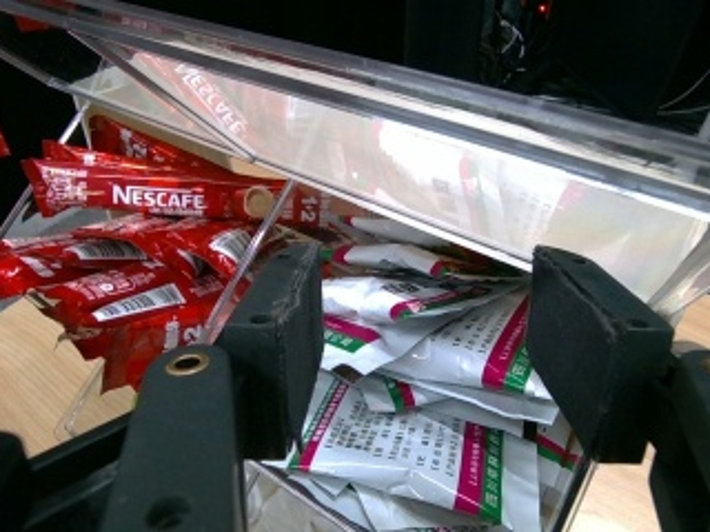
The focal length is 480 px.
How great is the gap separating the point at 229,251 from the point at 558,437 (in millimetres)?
139

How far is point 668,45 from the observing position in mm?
1267

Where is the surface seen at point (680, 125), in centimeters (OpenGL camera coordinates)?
(115.8, 50.3, -163.0)

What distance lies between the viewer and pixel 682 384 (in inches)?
2.36

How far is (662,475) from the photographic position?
0.207 feet

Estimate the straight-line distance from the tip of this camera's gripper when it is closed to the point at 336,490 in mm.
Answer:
72

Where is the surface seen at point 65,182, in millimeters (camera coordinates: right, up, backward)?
(-125, 36, -217)

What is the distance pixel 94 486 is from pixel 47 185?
0.191 m

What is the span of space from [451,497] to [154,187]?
6.97 inches

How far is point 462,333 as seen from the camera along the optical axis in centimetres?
16.3

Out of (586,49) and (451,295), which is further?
(586,49)

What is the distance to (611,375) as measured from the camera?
0.066 m

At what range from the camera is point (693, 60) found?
1.537m

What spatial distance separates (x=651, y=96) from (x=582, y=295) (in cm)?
164.4

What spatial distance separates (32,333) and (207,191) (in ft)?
1.132

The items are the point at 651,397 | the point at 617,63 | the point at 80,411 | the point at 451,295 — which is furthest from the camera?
the point at 617,63

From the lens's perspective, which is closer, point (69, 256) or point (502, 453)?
point (502, 453)

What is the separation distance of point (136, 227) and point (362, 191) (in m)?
0.097

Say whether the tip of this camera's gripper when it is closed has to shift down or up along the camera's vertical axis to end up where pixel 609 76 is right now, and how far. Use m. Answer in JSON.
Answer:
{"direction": "up", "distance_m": 0.639}

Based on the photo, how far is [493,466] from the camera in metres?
0.151

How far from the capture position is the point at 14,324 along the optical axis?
0.473 m

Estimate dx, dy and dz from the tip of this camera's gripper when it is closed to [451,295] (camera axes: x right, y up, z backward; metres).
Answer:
(0.019, -0.005, -0.064)

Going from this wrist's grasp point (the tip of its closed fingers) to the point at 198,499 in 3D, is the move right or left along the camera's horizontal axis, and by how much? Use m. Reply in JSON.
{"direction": "left", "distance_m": 0.032}

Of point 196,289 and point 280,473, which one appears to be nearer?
point 280,473

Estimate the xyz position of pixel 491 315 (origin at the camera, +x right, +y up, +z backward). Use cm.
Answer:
(5.0, -1.8, -17.3)

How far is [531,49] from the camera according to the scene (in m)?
1.716

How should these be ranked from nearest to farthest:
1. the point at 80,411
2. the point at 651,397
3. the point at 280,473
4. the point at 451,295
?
1. the point at 651,397
2. the point at 280,473
3. the point at 451,295
4. the point at 80,411
